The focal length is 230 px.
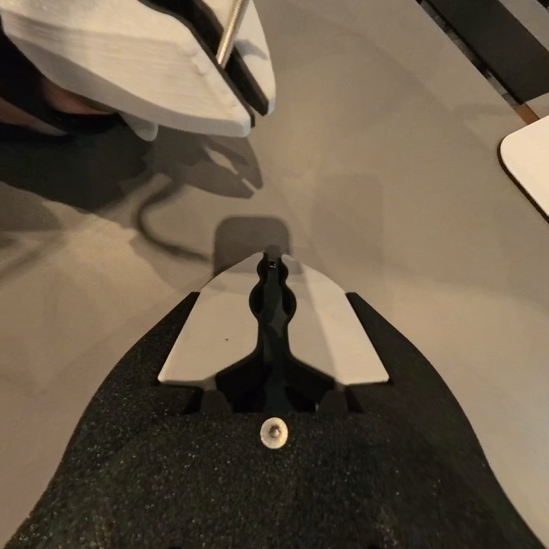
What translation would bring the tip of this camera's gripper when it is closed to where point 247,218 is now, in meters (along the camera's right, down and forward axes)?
(-0.018, -0.028, 0.011)

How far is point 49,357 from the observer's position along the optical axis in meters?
0.117

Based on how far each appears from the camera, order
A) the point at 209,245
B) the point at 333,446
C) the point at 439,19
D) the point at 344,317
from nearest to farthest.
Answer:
the point at 333,446 < the point at 344,317 < the point at 209,245 < the point at 439,19

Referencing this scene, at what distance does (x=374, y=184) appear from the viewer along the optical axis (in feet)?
0.577

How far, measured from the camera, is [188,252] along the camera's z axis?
0.142 meters

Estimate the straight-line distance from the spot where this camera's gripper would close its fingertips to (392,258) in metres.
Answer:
0.084

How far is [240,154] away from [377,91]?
0.471 feet

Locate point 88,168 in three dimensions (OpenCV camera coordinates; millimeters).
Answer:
(-119, -68, 147)

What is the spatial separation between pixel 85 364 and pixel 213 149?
0.152 m

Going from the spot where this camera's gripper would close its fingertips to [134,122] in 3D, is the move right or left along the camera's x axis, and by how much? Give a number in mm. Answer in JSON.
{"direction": "left", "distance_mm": 55}

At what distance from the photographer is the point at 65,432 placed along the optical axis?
4.30 inches

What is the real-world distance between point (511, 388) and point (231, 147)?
246 mm

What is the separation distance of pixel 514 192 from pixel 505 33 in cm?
21.8

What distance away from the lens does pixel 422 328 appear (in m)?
0.150

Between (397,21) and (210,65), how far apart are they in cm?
30.8

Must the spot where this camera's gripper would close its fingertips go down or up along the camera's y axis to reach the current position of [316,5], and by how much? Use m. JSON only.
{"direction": "up", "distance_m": 0.252}

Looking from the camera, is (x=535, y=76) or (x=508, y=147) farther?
(x=535, y=76)

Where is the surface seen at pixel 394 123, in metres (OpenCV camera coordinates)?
(0.102, -0.128, 0.196)

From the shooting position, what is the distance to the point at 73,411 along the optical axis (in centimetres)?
11.2

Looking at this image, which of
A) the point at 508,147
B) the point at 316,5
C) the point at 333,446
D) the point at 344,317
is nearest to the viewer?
the point at 333,446

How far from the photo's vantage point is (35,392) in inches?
4.41

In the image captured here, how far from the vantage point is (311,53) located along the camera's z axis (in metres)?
0.205

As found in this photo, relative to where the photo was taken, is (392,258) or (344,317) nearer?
(344,317)

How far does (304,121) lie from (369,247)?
113 millimetres

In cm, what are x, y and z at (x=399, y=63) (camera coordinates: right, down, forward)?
(11.8, -19.9, 21.8)

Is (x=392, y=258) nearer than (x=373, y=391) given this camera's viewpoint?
No

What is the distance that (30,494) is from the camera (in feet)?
0.333
